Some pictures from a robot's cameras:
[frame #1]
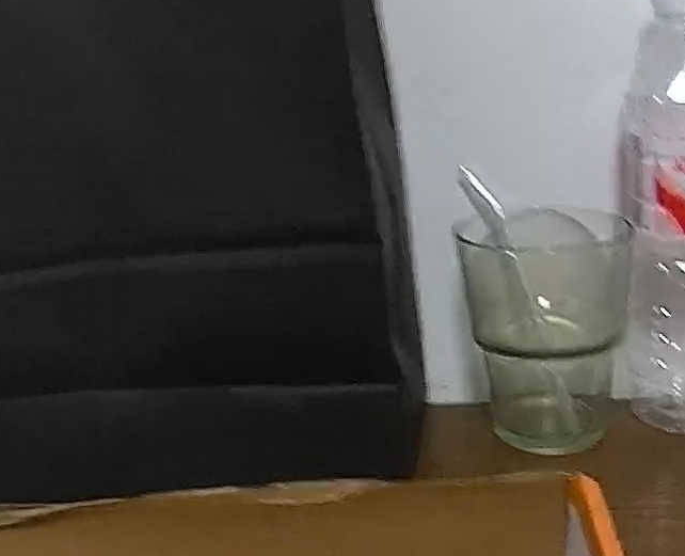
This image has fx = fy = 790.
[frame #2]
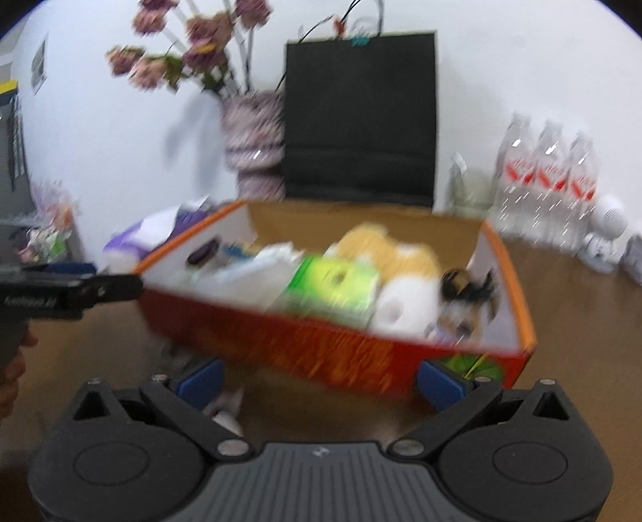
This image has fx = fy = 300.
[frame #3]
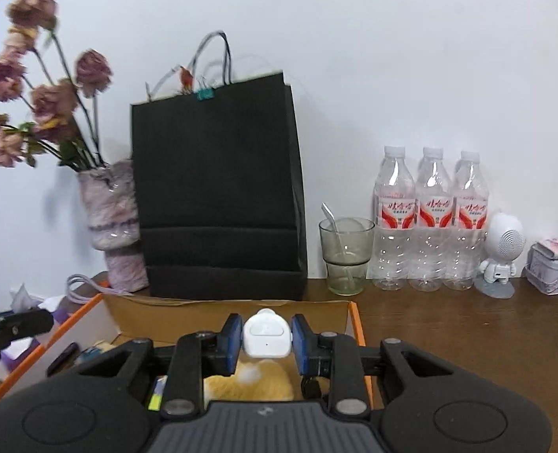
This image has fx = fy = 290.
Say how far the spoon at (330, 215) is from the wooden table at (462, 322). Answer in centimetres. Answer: around 27.2cm
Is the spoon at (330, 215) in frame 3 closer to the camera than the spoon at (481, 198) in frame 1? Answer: no
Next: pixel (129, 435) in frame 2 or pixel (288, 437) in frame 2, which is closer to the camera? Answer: pixel (129, 435) in frame 2
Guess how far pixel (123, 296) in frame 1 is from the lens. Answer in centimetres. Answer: around 34.7cm
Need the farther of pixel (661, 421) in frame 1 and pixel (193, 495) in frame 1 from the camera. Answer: pixel (661, 421) in frame 1
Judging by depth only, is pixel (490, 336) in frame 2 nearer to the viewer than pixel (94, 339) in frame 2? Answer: yes
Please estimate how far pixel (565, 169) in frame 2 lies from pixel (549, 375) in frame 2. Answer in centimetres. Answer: around 36.1cm
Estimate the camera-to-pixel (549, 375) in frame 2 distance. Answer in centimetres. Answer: around 20.5cm
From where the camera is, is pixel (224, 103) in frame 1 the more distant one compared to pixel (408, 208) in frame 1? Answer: no
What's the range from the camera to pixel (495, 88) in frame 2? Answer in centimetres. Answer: around 36.0cm
